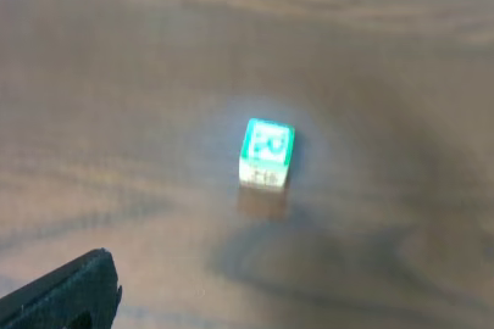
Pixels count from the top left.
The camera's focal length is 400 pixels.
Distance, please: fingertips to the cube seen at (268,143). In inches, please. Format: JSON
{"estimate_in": 6.1}

